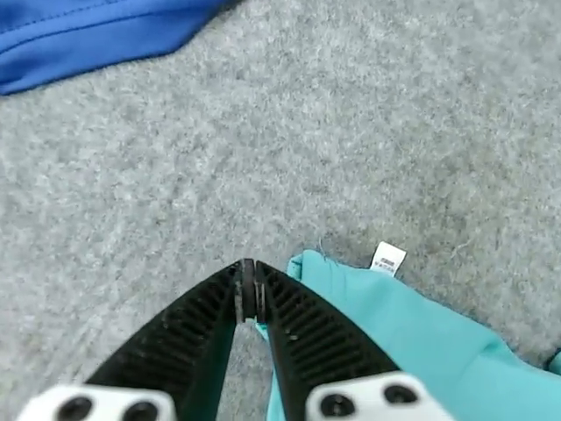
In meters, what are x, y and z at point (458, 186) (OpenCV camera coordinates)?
(0.091, -0.009, 0.194)

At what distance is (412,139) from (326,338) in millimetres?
129

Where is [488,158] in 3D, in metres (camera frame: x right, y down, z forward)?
(0.107, -0.023, 0.197)

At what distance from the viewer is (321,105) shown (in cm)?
18.5

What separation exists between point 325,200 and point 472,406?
0.104m

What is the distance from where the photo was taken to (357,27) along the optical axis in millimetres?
189

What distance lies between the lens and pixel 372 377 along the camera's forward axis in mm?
79

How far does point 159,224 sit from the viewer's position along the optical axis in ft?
0.569

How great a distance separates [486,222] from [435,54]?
8.5cm

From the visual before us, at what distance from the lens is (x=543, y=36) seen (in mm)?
202

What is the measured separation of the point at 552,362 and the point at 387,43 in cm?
17.7

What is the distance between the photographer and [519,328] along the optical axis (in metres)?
0.196

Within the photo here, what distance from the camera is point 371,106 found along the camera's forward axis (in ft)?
0.619

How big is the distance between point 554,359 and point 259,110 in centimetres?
19.0

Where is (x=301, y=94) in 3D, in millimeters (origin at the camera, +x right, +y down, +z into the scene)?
(15, -51, 184)

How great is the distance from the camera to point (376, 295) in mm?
163

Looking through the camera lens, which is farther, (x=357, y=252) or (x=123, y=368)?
(x=357, y=252)

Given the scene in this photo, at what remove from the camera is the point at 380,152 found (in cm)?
18.8

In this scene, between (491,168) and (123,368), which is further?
(491,168)

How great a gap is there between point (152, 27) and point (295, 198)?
95 millimetres
